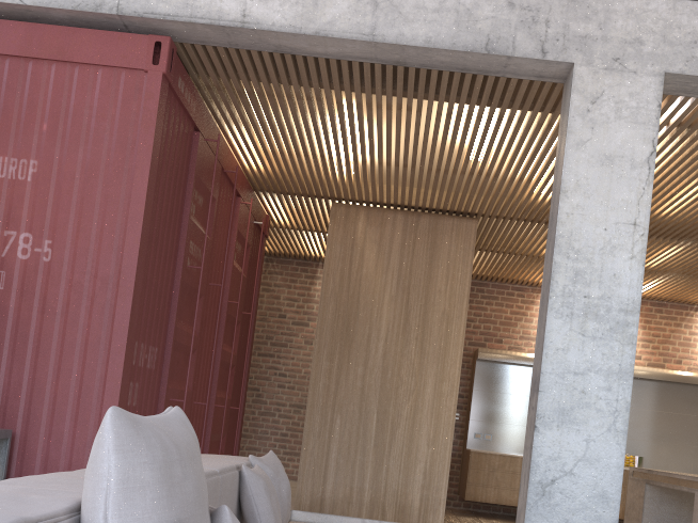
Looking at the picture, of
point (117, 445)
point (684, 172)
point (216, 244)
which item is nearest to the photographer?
point (117, 445)

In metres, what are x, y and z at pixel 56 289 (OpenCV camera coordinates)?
(-1.75, 0.17, 5.64)

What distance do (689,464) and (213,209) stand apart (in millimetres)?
8069

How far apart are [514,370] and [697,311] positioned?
2.81 metres

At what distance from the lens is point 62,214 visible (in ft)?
18.8

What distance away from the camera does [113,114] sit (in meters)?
5.82

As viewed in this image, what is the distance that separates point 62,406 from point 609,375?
3.21 m

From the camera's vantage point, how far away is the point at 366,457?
29.8 ft

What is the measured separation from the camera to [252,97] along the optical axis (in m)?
6.95

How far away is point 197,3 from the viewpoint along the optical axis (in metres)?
5.79

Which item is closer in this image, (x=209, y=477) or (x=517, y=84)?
(x=209, y=477)

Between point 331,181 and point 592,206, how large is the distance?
399cm

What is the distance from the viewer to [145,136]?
227 inches

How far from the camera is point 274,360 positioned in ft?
43.6

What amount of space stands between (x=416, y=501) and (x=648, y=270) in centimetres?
431

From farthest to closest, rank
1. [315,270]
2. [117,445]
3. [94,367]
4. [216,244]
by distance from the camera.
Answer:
[315,270], [216,244], [94,367], [117,445]

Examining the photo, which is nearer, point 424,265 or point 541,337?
point 541,337

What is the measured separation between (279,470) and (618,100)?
3.04 meters

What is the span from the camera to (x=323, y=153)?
8103 mm

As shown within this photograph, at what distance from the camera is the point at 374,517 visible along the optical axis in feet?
29.5

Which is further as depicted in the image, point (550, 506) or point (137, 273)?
point (137, 273)

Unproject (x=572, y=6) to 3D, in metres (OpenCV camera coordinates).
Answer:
(1.31, -1.48, 5.68)

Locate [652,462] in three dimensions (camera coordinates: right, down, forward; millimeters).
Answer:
(4118, 2716, 12399)
